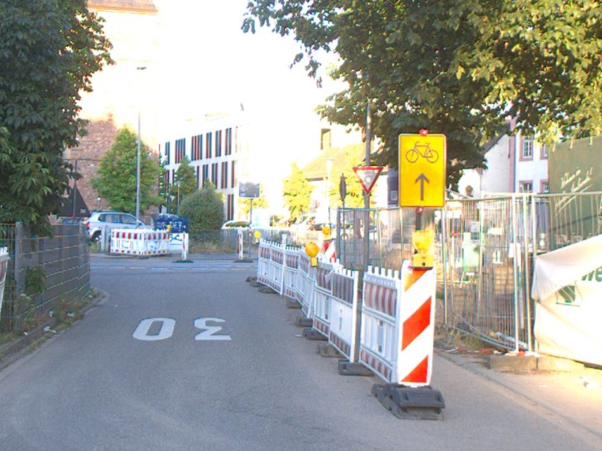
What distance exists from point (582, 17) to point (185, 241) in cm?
3331

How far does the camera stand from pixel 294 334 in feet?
54.8

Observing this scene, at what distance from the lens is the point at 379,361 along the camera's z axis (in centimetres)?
1195

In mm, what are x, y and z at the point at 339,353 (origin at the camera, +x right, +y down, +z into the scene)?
(490, 1557, 14521)

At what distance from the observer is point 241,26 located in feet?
56.1

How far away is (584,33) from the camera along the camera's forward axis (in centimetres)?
1489

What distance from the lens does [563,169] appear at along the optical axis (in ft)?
50.4

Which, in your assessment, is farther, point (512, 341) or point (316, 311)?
point (316, 311)

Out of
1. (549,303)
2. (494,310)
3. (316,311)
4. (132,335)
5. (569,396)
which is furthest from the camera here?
(316,311)

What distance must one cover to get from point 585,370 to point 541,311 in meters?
0.85

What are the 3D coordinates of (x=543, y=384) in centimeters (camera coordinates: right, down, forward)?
(252, 158, 1207)

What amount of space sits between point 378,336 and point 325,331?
4218 millimetres

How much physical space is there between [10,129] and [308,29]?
4567mm

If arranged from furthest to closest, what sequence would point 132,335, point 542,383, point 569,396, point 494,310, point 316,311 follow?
point 316,311 → point 494,310 → point 132,335 → point 542,383 → point 569,396

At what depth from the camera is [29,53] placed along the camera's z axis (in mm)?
17028

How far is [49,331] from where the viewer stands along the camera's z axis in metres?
16.6

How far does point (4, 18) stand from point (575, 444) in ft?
32.8

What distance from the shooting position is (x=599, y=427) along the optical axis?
31.2 feet

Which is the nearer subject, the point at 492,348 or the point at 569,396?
the point at 569,396

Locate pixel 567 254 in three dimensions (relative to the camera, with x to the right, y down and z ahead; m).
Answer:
(3.01, 0.31, 13.20)

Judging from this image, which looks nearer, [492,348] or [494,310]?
[492,348]

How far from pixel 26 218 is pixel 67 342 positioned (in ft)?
5.77

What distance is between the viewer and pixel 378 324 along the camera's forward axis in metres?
12.2
